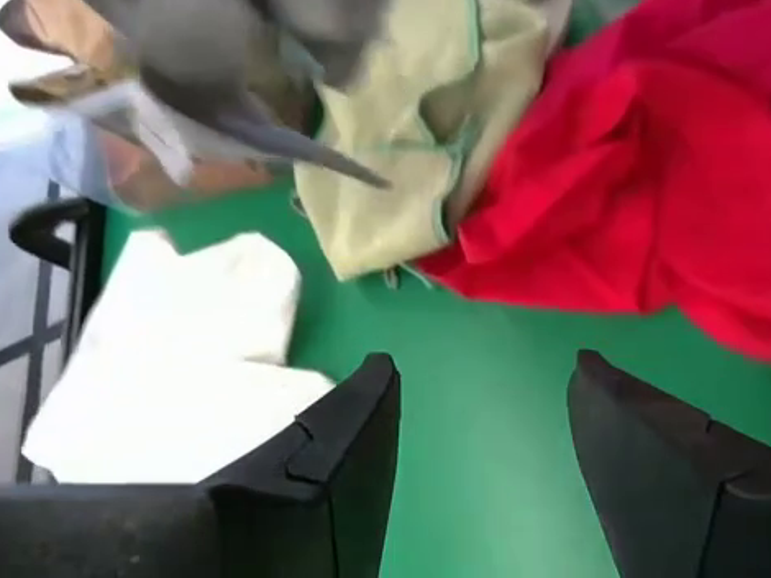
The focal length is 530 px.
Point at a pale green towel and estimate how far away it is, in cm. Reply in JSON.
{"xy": [422, 120], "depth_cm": 36.5}
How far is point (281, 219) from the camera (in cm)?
45.6
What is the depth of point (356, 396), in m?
0.08
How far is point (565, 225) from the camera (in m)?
0.30
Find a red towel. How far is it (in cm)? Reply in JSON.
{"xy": [660, 202], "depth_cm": 30.0}
